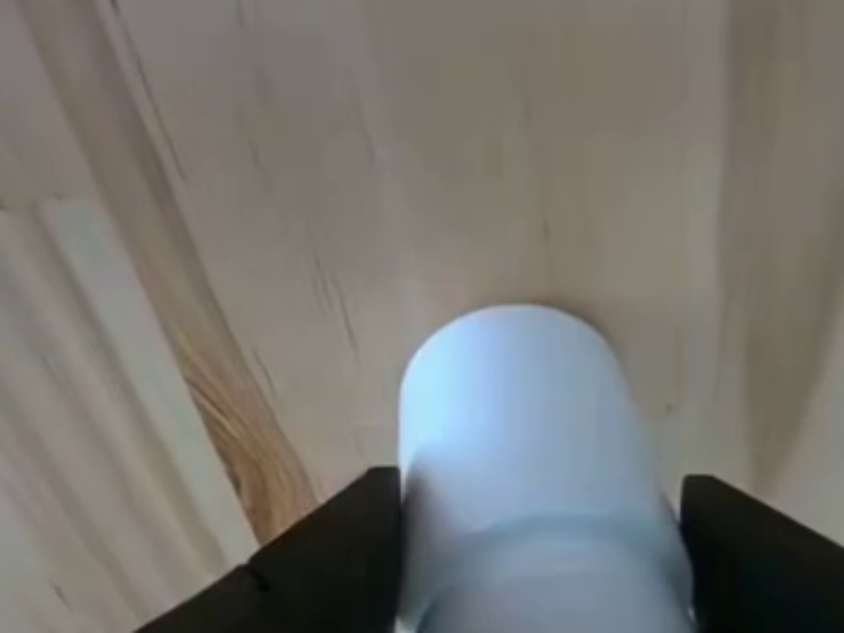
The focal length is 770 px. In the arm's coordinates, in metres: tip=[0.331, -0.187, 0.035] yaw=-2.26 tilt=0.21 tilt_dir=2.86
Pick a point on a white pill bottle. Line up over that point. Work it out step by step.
White pill bottle: pixel (527, 456)
Where the gripper would land: (555, 515)
Offset right in the picture ≈ -0.004 m
Offset up in the picture ≈ 0.013 m
Picture right, in the arm's axes = (cos(yaw), sin(yaw)) = (cos(-2.26), sin(-2.26)) = (-0.636, -0.772)
Picture up, in the arm's axes = (-sin(yaw), cos(yaw)) = (0.772, -0.636)
Move = offset right × picture right + offset up × picture up = -0.004 × (-0.636, -0.772) + 0.013 × (0.772, -0.636) = (0.013, -0.005) m
New position = tip + move = (0.331, -0.187) + (0.013, -0.005) = (0.344, -0.192) m
Length of the move = √(0.013² + (-0.005)²) = 0.014 m
Already lined up (within 0.02 m)? 0.014 < 0.02, so yes
